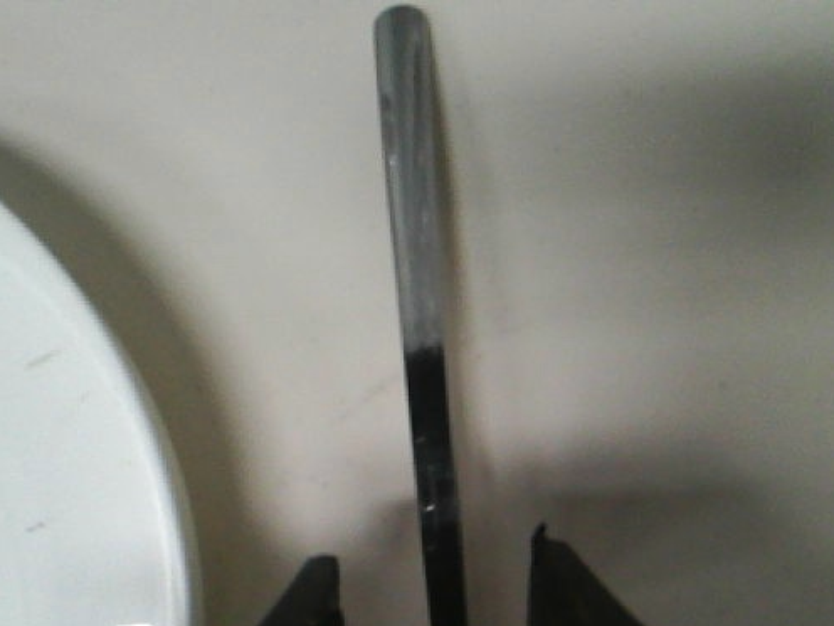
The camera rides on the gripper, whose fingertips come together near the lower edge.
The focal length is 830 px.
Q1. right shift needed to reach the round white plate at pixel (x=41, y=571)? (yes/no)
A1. No

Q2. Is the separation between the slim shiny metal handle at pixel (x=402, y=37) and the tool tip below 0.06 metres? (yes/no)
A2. No

